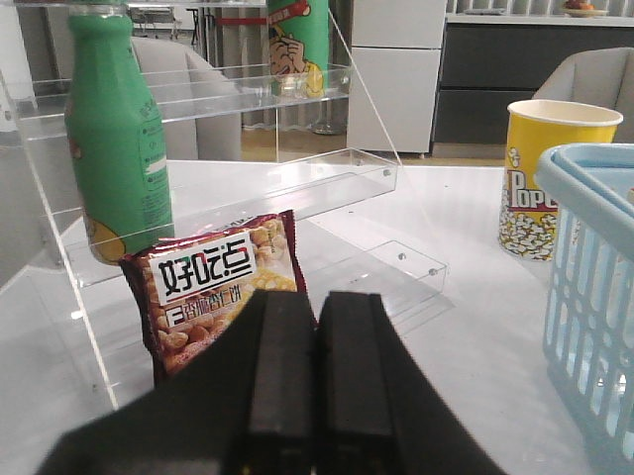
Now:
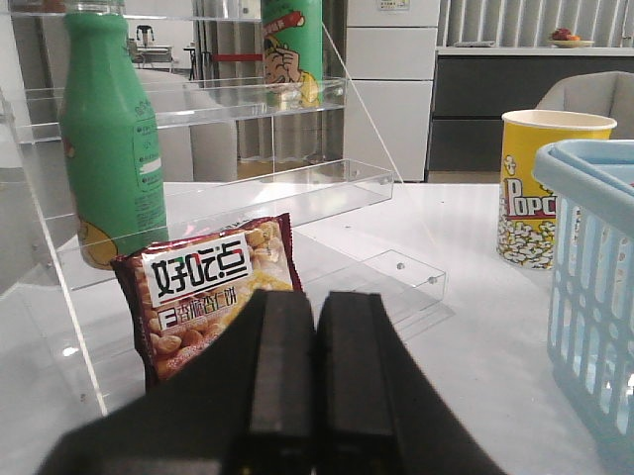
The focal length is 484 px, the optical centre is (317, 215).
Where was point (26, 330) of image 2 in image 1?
[36, 315]
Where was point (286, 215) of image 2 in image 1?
[290, 212]
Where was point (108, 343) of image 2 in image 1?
[117, 330]
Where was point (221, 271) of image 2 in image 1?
[226, 269]
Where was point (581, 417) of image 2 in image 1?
[571, 414]
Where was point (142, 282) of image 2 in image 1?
[149, 282]
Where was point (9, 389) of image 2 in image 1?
[22, 376]
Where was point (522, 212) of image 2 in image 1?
[524, 204]
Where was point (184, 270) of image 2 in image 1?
[190, 269]
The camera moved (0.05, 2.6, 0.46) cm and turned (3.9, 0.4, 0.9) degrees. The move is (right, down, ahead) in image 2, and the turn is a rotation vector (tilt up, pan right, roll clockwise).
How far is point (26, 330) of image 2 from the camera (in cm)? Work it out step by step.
Same point in image 1: (36, 315)
Lens distortion: small
Corrected for the turn = (36, 315) rotated by (-3.9, -0.4, -0.9) degrees = (29, 355)
Parallax in y = 355 - 330 = 25 px
Pixels from centre = 355 - 215 = 140 px
Depth = (focal length * move down - pixels from centre * move ahead) / parallax = (484 * 2.6 - 140 * 0.46) / 25 = (1258.4 - 64.4) / 25 = 1194 / 25 = 47.8 cm
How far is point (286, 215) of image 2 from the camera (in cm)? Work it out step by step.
Same point in image 1: (290, 212)
Lens distortion: small
Corrected for the turn = (290, 212) rotated by (-3.9, -0.4, -0.9) degrees = (287, 245)
Parallax in y = 245 - 215 = 30 px
Pixels from centre = 245 - 215 = 30 px
Depth = (focal length * move down - pixels from centre * move ahead) / parallax = (484 * 2.6 - 30 * 0.46) / 30 = (1258.4 - 13.8) / 30 = 1244.6 / 30 = 41.5 cm
